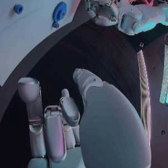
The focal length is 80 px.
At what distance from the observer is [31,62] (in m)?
0.270

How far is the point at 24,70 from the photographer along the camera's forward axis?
0.241 meters

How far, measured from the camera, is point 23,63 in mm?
214

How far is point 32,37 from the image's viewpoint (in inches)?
7.35

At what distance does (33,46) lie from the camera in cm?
21.8

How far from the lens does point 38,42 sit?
234mm
